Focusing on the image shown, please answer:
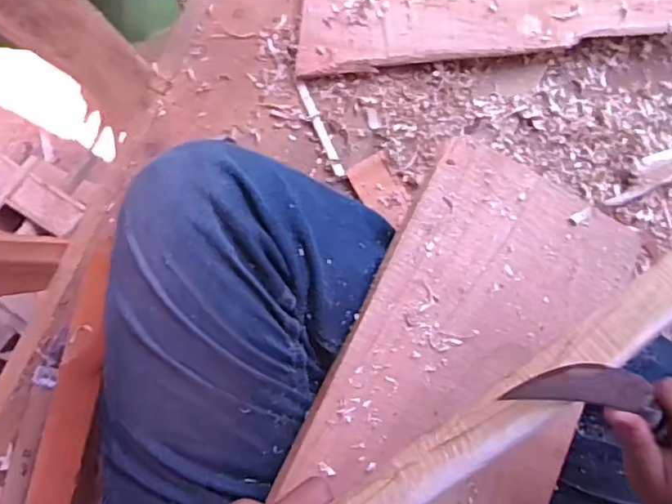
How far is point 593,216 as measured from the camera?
46.8cm

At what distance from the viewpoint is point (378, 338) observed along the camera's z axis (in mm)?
424

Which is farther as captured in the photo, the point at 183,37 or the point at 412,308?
the point at 183,37

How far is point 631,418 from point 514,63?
44.6 centimetres

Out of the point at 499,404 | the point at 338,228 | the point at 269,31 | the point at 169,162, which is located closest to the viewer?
the point at 499,404

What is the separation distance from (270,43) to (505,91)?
0.26m

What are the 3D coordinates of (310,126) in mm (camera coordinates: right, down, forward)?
(-25, -135, 617)

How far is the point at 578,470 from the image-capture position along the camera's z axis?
1.461 feet

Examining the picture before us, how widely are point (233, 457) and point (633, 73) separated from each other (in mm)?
588

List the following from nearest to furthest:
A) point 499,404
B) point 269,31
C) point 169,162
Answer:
point 499,404, point 169,162, point 269,31

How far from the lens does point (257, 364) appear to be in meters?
0.41

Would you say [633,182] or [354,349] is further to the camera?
[633,182]

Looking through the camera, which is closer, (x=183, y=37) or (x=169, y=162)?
(x=169, y=162)

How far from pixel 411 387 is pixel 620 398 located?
16.5 cm

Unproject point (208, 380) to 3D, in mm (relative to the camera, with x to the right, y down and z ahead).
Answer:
(-88, 91, 412)

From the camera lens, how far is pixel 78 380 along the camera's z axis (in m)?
0.58

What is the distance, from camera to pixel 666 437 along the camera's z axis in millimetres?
306

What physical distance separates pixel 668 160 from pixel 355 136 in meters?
0.36

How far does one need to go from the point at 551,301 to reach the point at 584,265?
1.82 inches

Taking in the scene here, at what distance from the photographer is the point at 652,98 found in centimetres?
62.0

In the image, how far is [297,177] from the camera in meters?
0.44

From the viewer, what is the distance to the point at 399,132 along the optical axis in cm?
61.6

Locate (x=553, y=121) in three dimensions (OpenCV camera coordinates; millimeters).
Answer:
(249, -149, 616)
